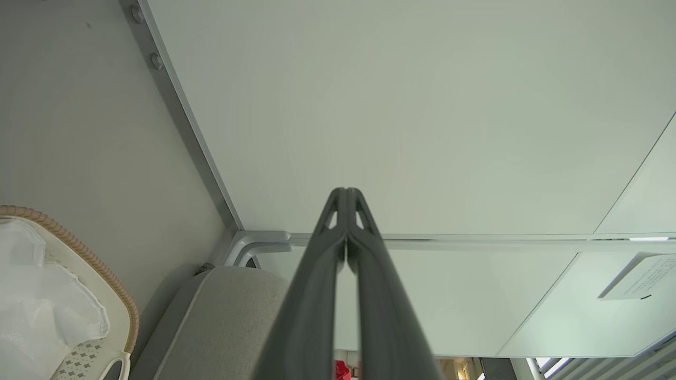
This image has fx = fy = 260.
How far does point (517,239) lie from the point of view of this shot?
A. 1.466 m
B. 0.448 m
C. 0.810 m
C

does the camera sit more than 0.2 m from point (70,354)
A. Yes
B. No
A

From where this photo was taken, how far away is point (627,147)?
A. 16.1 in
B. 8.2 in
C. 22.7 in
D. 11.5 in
C

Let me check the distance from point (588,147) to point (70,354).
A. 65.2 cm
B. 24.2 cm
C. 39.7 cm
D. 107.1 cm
D

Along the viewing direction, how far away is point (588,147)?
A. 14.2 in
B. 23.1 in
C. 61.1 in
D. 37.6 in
B

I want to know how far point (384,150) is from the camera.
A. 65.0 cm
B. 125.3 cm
A

